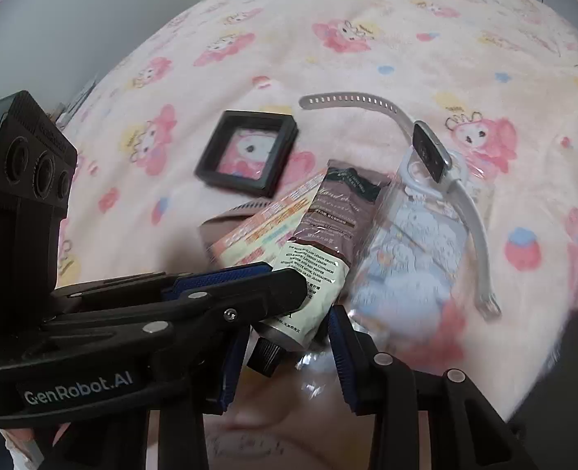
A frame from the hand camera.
**How far does the camera sit from the point at (237, 118)?
(A) 218 millimeters
(B) 438 millimeters**
(A) 218 millimeters

**At what distance from the camera does the point at (250, 409) appear?
(A) 80 millimeters
(B) 258 millimeters
(C) 144 millimeters**
(C) 144 millimeters

**If I'm looking through this camera, how far away is the point at (95, 245)?
(A) 1516 millimeters
(B) 431 millimeters
(C) 808 millimeters
(D) 230 millimeters**
(D) 230 millimeters

